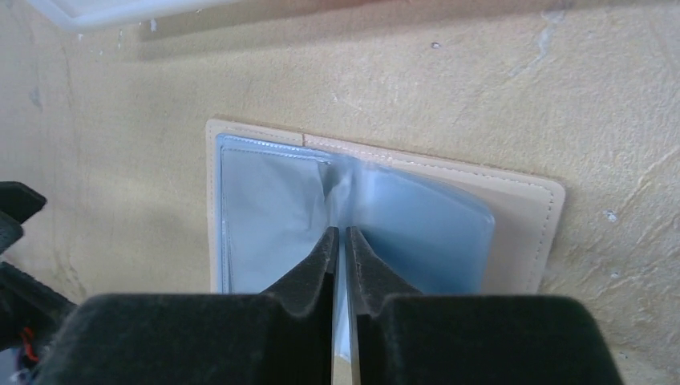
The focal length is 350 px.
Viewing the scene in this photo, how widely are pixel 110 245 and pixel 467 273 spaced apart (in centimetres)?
25.6

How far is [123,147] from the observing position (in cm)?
22.1

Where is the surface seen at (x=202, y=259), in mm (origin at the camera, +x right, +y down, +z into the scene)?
(-87, 37, 209)

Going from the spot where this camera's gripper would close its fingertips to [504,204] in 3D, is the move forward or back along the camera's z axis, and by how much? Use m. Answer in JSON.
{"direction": "back", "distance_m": 0.027}

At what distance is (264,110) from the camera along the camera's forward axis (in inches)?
6.38

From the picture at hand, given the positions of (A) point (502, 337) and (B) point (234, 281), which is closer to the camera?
(A) point (502, 337)

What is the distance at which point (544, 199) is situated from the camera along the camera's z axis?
0.12 meters

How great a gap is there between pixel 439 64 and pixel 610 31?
0.05m

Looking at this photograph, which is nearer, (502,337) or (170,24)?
(502,337)

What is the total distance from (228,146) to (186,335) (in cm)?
15.8

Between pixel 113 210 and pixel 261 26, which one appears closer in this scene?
pixel 261 26

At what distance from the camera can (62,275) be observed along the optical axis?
0.31m

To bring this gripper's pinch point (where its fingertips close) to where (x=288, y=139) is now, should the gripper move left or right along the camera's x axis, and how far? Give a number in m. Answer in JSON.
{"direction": "left", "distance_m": 0.025}

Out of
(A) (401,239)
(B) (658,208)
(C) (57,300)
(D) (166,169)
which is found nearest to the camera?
(B) (658,208)

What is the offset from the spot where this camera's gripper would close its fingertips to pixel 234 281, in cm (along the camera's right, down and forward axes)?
(-6.2, 3.2, 4.7)

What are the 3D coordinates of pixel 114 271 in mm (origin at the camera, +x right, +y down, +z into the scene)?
(-178, 56, 264)

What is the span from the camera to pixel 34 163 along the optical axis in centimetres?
28.4

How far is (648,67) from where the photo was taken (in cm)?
9.6

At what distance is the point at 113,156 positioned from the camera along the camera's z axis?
0.750 feet

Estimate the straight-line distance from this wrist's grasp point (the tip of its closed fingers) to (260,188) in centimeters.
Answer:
5.1

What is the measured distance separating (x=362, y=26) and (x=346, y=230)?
79 mm

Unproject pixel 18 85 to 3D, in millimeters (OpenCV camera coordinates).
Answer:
(-254, -87, 267)

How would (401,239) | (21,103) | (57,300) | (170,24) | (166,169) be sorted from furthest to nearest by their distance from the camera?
(57,300) → (21,103) → (166,169) → (170,24) → (401,239)

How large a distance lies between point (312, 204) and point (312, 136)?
0.03m

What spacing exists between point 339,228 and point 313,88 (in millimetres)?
61

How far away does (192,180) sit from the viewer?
0.20 meters

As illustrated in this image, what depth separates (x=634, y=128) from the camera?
10.1cm
